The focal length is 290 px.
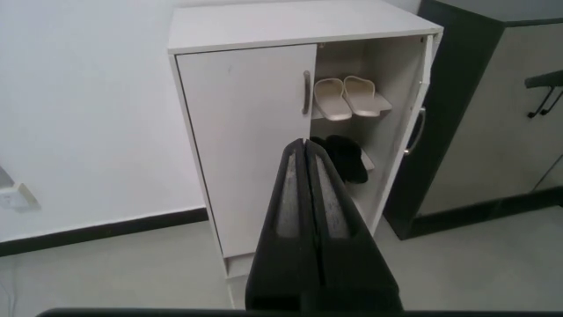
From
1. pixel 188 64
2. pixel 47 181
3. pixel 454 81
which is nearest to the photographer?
pixel 188 64

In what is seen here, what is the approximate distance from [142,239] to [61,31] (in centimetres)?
70.4

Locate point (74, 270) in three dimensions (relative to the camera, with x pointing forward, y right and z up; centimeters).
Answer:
(95.7, -68.8, -36.4)

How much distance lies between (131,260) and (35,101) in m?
0.568

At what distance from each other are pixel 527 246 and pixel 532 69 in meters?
0.757

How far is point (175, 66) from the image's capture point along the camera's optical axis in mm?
447

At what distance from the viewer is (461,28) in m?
0.657

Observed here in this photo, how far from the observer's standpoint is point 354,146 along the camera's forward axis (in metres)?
0.863

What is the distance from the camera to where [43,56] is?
2.112 feet

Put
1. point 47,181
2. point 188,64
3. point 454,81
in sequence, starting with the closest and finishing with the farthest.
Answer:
point 188,64 < point 454,81 < point 47,181

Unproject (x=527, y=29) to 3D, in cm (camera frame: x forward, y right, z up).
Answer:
(58.2, 50.2, 26.8)

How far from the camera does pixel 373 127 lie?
0.824 meters

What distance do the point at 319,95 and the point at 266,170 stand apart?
22.9 cm

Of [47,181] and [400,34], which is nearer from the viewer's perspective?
[400,34]

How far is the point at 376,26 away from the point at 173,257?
0.922 metres

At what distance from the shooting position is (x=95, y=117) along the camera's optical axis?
0.758 metres

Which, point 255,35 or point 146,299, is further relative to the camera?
point 146,299

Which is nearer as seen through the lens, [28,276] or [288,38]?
[288,38]

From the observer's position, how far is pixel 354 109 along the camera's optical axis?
0.671 metres

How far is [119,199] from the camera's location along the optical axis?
0.952 metres

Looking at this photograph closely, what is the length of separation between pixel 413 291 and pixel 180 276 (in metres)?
0.767

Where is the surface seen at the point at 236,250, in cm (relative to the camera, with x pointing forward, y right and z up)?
(82.4, -12.6, -25.4)

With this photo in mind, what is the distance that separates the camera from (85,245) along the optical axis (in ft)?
3.349
